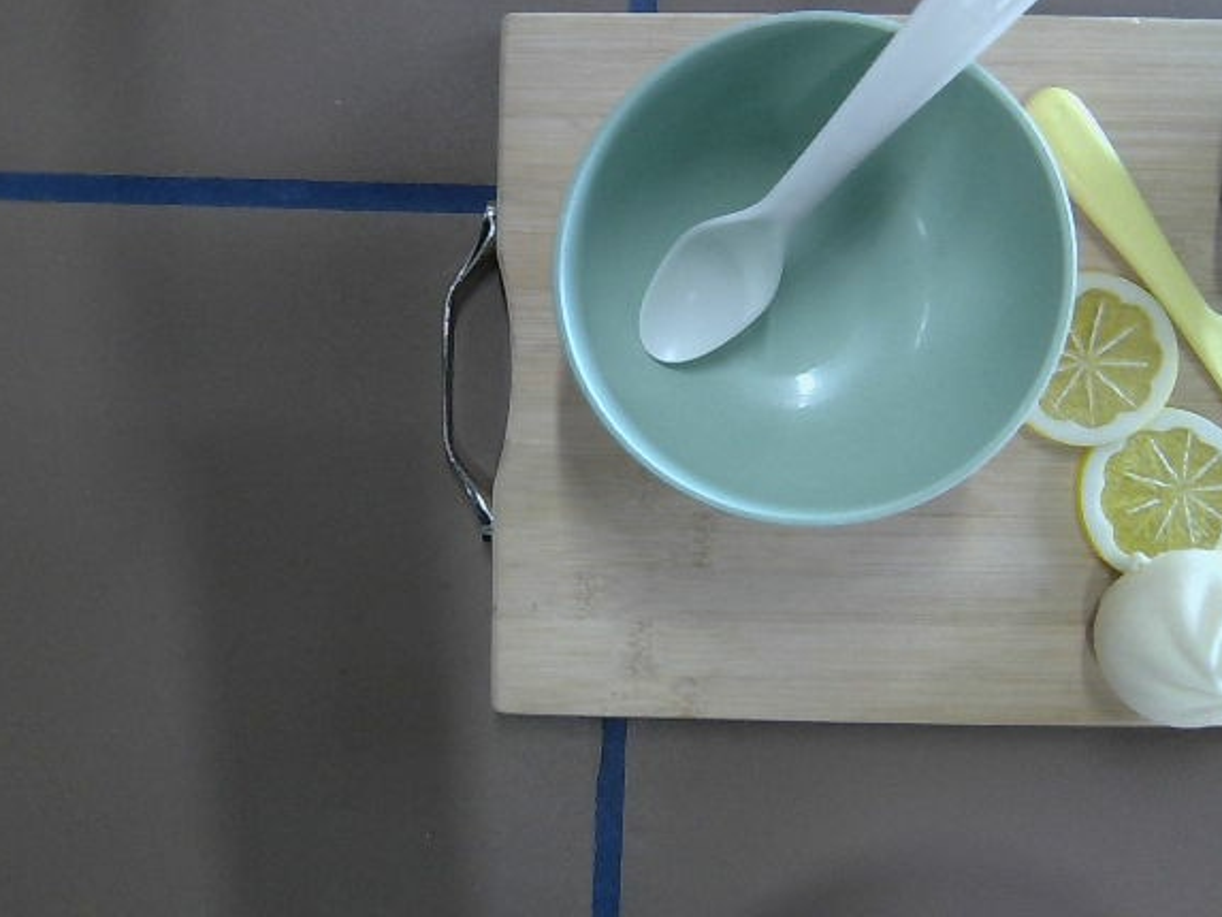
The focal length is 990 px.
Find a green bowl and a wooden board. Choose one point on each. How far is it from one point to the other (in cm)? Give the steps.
Green bowl: at (901, 357), depth ≈ 30.3 cm
Wooden board: at (645, 602), depth ≈ 34.2 cm
Gap in the image plane ≈ 11.2 cm
Depth gap = 34.2 - 30.3 = 3.9 cm
Total distance = √(gap in the image plane² + depth gap²) = √(11.2² + 3.9²) = 11.9 cm
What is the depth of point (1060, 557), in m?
0.341
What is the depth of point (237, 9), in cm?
34.7
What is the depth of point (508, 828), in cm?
35.9
